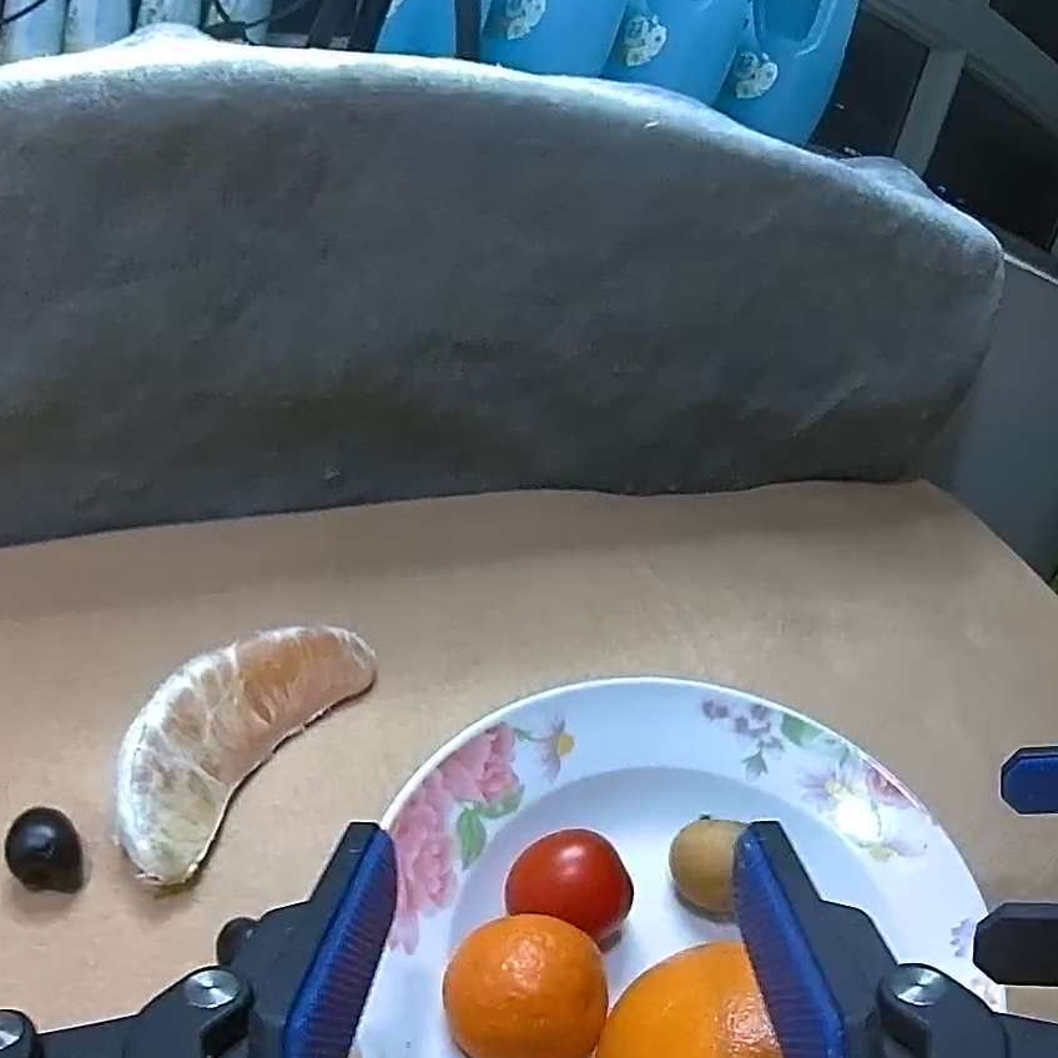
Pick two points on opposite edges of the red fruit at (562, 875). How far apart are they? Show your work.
Actual size ≈ 3.1 cm
Edges: (515, 861), (631, 896)
Size in pixels = √((631 − 515)² + (896 − 861)²) = 121 px
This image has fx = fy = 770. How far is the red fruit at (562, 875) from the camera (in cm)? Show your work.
Depth = focal length × actual size ÷ size in pixels = 770 × 3.1 ÷ 121 = 19.7 cm
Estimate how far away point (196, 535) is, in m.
0.287
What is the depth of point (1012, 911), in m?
0.125
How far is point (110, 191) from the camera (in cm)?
18.7
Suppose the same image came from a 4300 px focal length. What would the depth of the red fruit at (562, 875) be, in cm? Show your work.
Depth = focal length × actual size ÷ size in pixels = 4300 × 3.1 ÷ 121 = 110.2 cm
